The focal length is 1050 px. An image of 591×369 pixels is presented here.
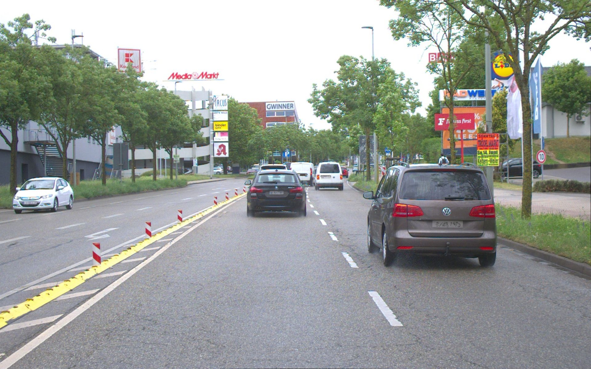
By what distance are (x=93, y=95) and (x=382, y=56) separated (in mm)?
17154

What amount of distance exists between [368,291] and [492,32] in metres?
14.1

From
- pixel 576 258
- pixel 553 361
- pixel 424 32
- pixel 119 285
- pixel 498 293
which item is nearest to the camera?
pixel 553 361

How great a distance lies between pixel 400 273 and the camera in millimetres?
15740

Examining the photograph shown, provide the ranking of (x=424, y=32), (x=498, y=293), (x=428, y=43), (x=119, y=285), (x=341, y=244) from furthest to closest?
(x=428, y=43) > (x=424, y=32) > (x=341, y=244) > (x=119, y=285) > (x=498, y=293)

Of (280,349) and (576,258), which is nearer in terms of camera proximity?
(280,349)

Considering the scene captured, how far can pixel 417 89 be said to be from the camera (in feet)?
201

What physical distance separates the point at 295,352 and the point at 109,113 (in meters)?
58.5

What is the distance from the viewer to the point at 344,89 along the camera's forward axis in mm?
70524

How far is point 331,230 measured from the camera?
2603 cm

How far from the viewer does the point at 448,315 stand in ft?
37.4

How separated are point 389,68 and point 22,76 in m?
21.4

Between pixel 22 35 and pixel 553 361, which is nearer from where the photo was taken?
pixel 553 361

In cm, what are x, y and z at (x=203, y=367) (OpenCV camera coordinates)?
(-71, 147, 834)

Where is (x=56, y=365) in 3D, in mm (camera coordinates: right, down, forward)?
(-1902, 1474, 8477)

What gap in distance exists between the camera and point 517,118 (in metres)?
59.7

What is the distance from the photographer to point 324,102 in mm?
71987

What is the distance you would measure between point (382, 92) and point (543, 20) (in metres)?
36.8

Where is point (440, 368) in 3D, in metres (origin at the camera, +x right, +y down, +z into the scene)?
(1.15, 1.46, 8.27)

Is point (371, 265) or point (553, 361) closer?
point (553, 361)

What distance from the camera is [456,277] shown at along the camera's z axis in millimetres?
15018

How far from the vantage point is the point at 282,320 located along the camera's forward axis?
1091cm

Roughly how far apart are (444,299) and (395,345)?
3.38 meters
